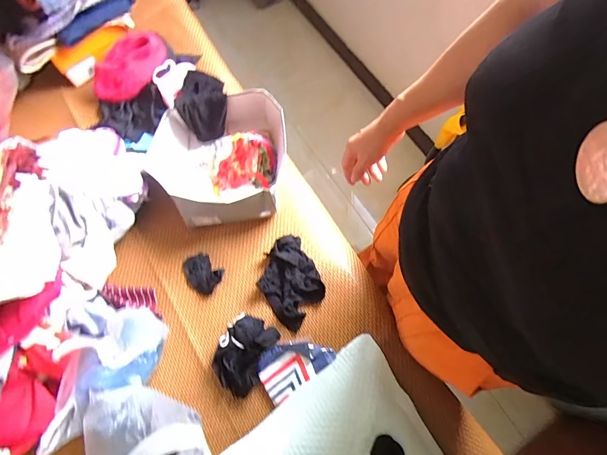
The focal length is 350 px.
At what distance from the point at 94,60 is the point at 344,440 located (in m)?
1.203

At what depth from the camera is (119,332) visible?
625 millimetres

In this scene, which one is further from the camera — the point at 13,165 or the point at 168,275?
the point at 168,275

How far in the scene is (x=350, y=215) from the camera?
1480mm

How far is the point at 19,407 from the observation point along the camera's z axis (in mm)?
634

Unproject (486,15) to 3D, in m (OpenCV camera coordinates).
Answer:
(0.190, -0.220, 0.363)

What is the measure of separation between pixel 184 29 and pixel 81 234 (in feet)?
2.620

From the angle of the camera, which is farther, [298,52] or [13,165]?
[298,52]

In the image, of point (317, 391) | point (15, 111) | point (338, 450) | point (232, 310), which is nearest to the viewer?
point (338, 450)

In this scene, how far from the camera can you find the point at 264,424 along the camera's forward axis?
1.975 feet

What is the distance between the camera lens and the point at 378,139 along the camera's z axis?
0.506 metres

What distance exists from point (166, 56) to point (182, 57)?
0.184 feet

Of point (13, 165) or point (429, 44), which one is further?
point (429, 44)

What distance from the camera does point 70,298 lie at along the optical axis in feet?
2.314

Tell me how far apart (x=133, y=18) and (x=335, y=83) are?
92.4cm

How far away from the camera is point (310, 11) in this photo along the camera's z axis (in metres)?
1.967

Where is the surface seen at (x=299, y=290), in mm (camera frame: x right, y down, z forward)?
(-8, 138, 761)

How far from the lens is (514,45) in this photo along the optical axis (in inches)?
10.19

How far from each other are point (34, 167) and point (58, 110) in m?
0.452

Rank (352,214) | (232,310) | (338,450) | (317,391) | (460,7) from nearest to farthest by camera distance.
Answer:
(338,450) < (317,391) < (232,310) < (352,214) < (460,7)

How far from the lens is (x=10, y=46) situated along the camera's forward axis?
955 millimetres

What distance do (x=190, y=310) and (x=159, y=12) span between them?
97.7 cm

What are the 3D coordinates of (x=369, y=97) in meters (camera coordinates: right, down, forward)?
(0.309, -0.609, 1.637)
